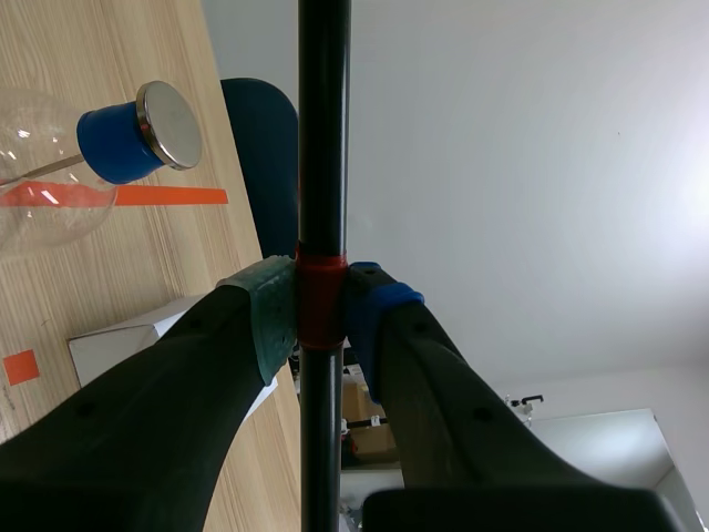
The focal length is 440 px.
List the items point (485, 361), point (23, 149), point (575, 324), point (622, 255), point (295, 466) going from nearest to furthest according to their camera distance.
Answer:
point (23, 149), point (295, 466), point (622, 255), point (575, 324), point (485, 361)

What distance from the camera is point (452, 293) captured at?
6.511ft

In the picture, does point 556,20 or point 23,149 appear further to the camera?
point 556,20

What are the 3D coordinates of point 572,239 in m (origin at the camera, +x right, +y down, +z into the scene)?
(0.844, -0.094, 1.725)

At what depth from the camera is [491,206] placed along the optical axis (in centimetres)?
161.4

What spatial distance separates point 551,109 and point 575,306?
1.062 meters

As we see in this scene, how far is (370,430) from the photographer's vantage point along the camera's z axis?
8.250 ft

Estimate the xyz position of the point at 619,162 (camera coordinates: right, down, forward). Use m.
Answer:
(0.879, -0.344, 1.459)

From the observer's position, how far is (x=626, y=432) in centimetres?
229.7

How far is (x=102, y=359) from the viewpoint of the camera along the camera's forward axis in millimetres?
314

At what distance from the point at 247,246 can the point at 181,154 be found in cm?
39.0

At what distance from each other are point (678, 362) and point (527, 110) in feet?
6.282

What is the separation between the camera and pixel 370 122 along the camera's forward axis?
4.562 ft

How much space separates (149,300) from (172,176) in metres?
0.146

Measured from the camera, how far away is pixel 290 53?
129.8cm

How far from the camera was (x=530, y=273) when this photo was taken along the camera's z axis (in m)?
1.872

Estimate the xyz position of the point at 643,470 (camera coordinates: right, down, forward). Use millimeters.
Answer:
(1448, 1065, 2195)

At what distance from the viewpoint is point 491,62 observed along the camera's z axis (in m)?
1.249

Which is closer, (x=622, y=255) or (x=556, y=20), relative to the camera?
(x=556, y=20)

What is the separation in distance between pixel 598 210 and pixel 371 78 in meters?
0.980

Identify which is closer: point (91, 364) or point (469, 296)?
point (91, 364)

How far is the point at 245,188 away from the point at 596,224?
1.488 meters

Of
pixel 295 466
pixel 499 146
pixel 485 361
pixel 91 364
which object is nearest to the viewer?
pixel 91 364
